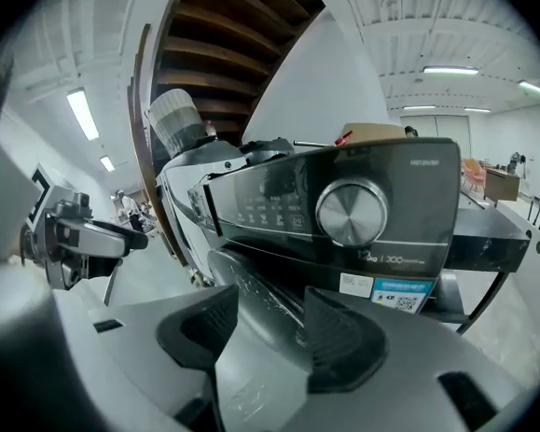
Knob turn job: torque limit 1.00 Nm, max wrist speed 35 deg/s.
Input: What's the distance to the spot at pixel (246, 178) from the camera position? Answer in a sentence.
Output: Judging by eye, the spot at pixel (246, 178) is 20 centimetres from the camera.
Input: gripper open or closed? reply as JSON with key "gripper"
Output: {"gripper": "open"}
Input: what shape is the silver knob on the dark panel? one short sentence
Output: The knob is round.
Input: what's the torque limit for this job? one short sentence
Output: The torque limit is 1.00 Nm.
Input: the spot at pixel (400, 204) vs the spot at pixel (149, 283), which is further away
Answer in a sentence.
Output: Between the spot at pixel (400, 204) and the spot at pixel (149, 283), the more distant from the lens is the spot at pixel (149, 283).
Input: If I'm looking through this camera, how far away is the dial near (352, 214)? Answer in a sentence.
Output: Measured from the camera, the dial near (352, 214) is 11 centimetres away.
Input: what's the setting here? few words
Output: bright indoor room with white walls
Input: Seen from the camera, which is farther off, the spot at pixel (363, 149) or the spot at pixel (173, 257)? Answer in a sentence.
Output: Of the spot at pixel (363, 149) and the spot at pixel (173, 257), the one farther from the camera is the spot at pixel (173, 257).
